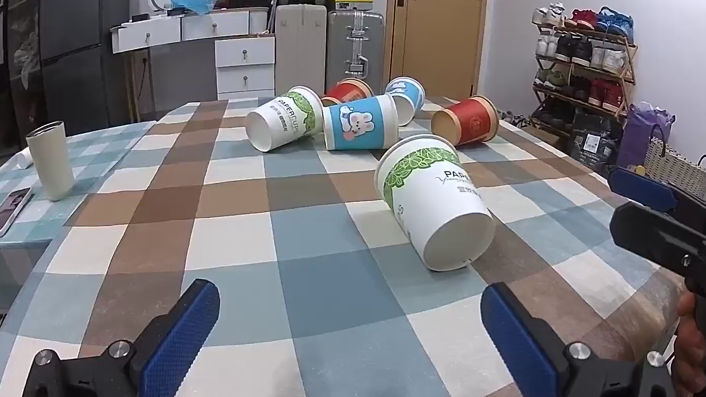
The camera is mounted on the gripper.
gripper opening for the blue bunny cup near x=361, y=123 (inches) = 2.4
the blue bunny cup near x=361, y=123 overall length (inches) = 3.4
depth to the blue bunny cup near x=361, y=123 (inches) = 14.2
